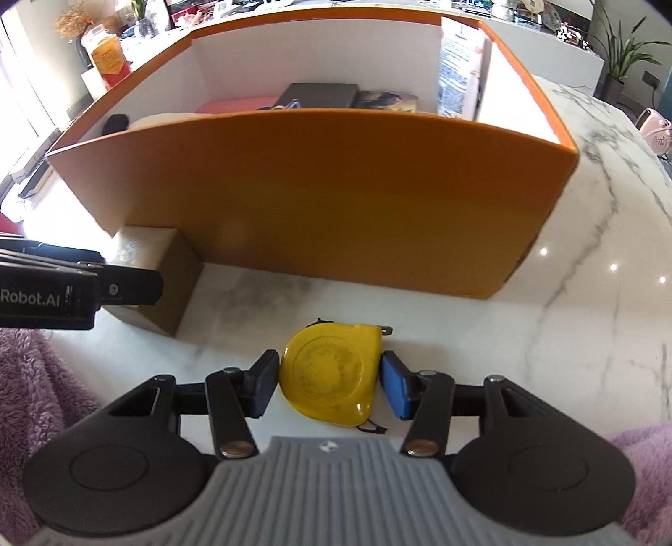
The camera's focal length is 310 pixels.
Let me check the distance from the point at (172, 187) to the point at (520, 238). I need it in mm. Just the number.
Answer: 172
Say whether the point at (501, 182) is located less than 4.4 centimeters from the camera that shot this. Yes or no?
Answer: No
